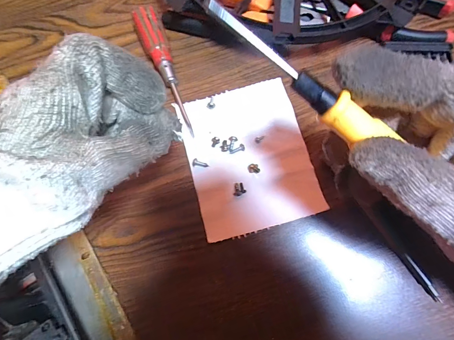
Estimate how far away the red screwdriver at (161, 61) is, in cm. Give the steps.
Edges: (140, 6), (192, 137)
Physical size parallel to the image plane ≈ 13.3 cm
Apparent size = √((192 - 140)² + (137 - 6)²) = 141 px
Focal length ≈ 280 px
Depth = focal length × physical size / apparent size = 280 × 13.3 / 141 = 26.4 cm
